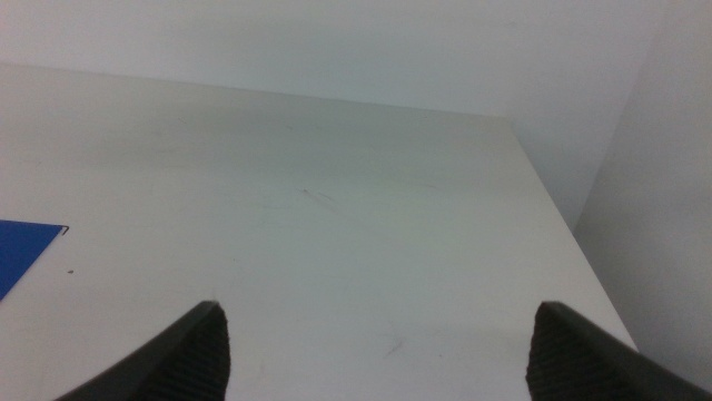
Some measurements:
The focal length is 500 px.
Measure the straight-line distance from the spot at [646, 20] to the spot at [645, 62]. Report lengths in centimeters. Roughly is fine. Number only.
5

Could you check which is nearer to the camera, the mat seen at [22, 251] or the spot at [645, 62]?
mat seen at [22, 251]

Tell me which of the spot at [626, 378] and the spot at [101, 128] is more distant from the lens.
spot at [101, 128]

Roughly how far is the spot at [652, 148] from the mat seen at [22, 251] in the actual scene? Report lengths in centimeters. Roughly is fine. Number only.
61

Compute the depth of the spot at [652, 148] in camera coordinates. Report lengths in centimeters. Roughly is fine. Number only.
57

Let me know the depth of the spot at [259, 57]. Report lengths in centimeters. Roughly is fine. Number only.
60

How far does the spot at [107, 113] sit from the spot at [101, 128]? Report lengths in centimeters. Roughly is fine. Number only.
4

What is the true 3D distance from the spot at [626, 378] to the spot at [259, 57]? Report lengths in centimeters. Roughly is fine. Number only.
58

